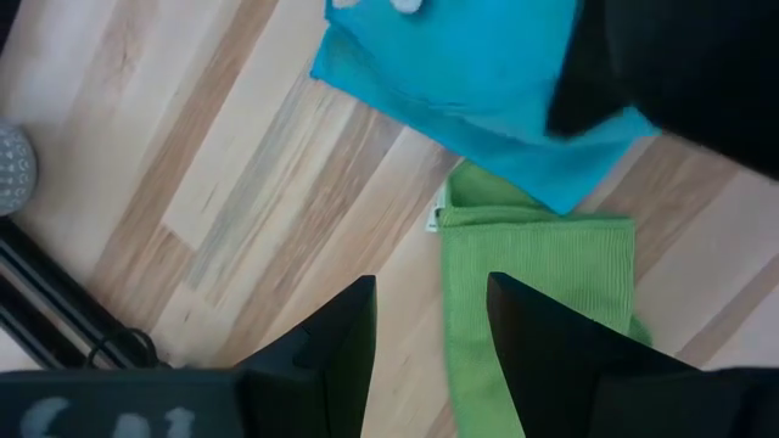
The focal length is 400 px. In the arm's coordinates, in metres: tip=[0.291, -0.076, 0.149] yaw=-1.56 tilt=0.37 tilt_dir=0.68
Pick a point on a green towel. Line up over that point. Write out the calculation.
Green towel: pixel (566, 253)
Spot straight below the gripper: (463, 240)
Gap right in the image ≈ 0.061 m
Gap up in the image ≈ -0.007 m
Image right, in the arm's axes = (cos(yaw), sin(yaw)) = (cos(-1.56), sin(-1.56)) = (0.011, -1.000)
Image up, in the arm's axes = (-sin(yaw), cos(yaw)) = (1.000, 0.011)
Move = gap right × image right + gap up × image up = 0.061 × (0.011, -1.000) + (-0.007) × (1.000, 0.011) = (-0.006, -0.061) m
Goal = tip + move = (0.291, -0.076) + (-0.006, -0.061) = (0.285, -0.137) m
Distance to move = √((-0.006)² + (-0.061)²) = 0.061 m
Lined up to begin with (within 0.02 m)? 0.061 ≥ 0.02, so no
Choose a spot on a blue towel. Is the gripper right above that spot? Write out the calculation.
Blue towel: pixel (453, 66)
Spot straight below the gripper: (463, 240)
Gap right in the image ≈ -0.008 m
Gap up in the image ≈ 0.112 m
Image right, in the arm's axes = (cos(yaw), sin(yaw)) = (cos(-1.56), sin(-1.56)) = (0.011, -1.000)
Image up, in the arm's axes = (-sin(yaw), cos(yaw)) = (1.000, 0.011)
Move = gap right × image right + gap up × image up = -0.008 × (0.011, -1.000) + 0.112 × (1.000, 0.011) = (0.112, 0.009) m
Goal = tip + move = (0.291, -0.076) + (0.112, 0.009) = (0.403, -0.067) m
Distance to move = √(0.112² + 0.009²) = 0.112 m
Lined up (within 0.02 m)? 0.112 ≥ 0.02, so no
